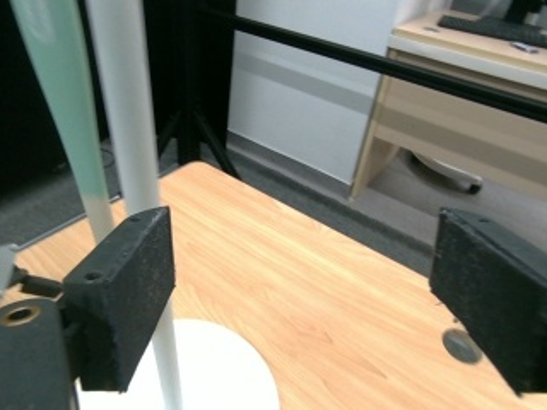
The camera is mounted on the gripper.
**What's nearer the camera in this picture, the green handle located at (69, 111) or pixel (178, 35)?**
Of pixel (178, 35) and the green handle located at (69, 111), the one nearer the lens is the green handle located at (69, 111).

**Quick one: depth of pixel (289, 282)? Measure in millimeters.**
Pixel (289, 282) has a depth from the camera of 526 millimeters.

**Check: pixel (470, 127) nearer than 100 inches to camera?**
Yes.

